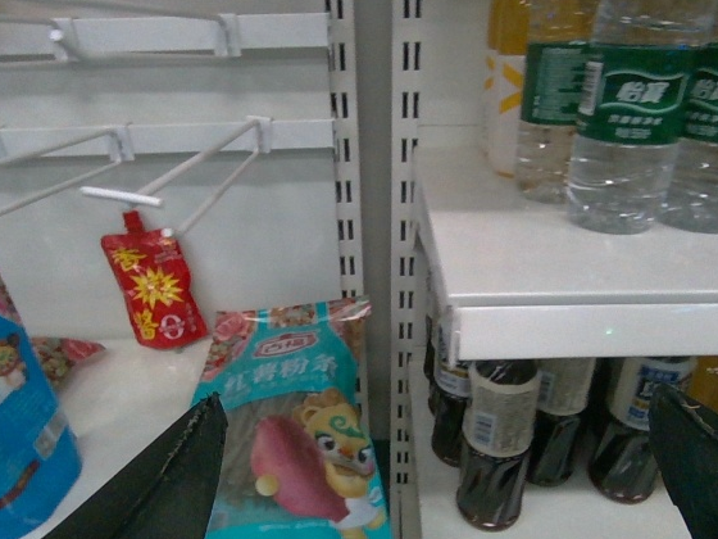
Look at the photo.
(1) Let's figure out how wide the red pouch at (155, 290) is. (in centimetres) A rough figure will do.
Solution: 9 cm
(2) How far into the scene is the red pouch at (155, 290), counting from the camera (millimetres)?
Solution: 634 mm
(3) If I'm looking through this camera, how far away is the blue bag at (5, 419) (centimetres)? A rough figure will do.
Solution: 42 cm
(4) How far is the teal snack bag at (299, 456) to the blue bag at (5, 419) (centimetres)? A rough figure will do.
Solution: 24 cm
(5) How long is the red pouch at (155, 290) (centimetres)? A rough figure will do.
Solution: 18 cm
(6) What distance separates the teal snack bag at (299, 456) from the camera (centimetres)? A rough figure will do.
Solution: 44 cm
